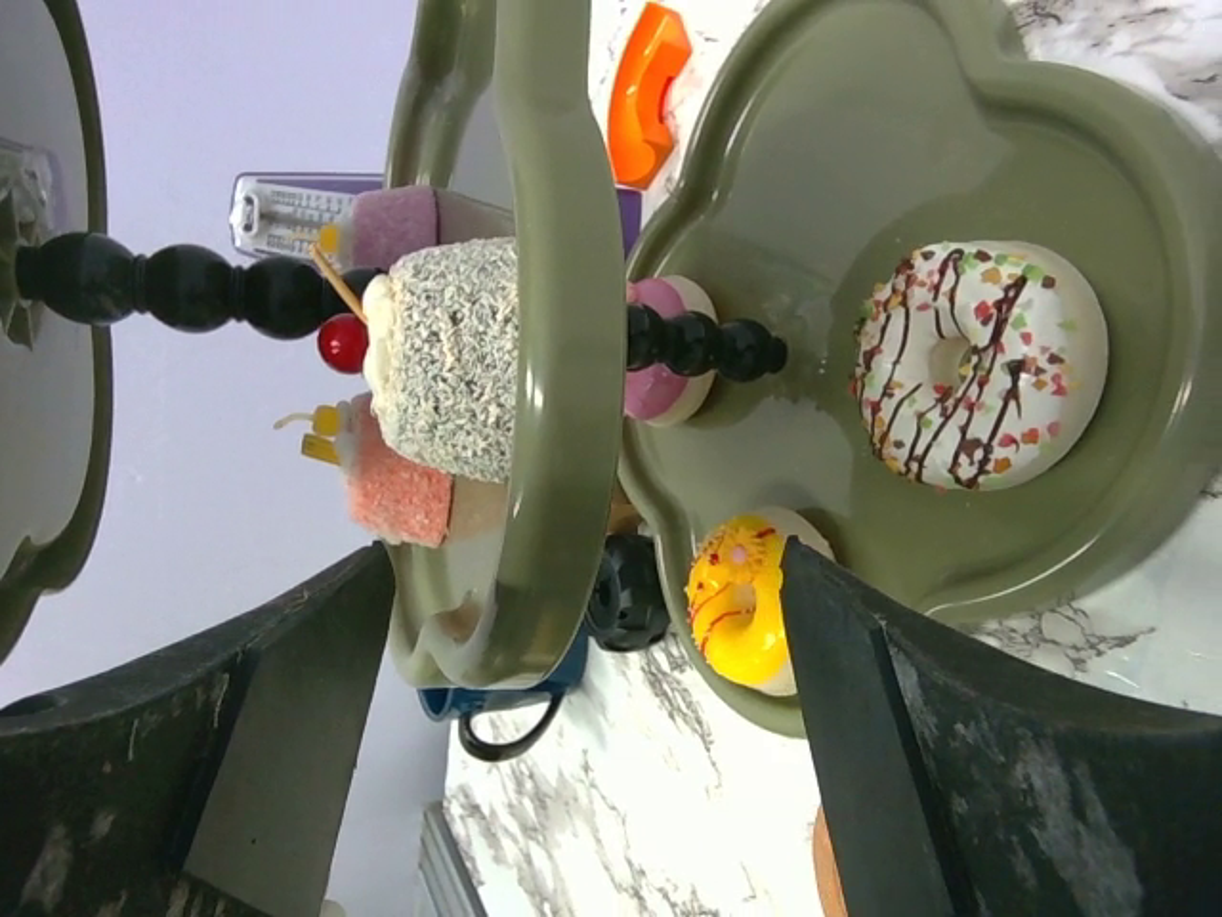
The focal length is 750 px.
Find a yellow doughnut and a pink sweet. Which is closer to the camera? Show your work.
Yellow doughnut: pixel (741, 602), depth ≈ 27.5 cm
Pink sweet: pixel (398, 501), depth ≈ 23.5 cm
Comparison: 23.5 < 27.5
Closer: pink sweet
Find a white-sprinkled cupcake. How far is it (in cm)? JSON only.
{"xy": [449, 363], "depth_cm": 15.0}
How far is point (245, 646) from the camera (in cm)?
9.3
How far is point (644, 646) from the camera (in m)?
0.371
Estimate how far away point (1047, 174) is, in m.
0.200
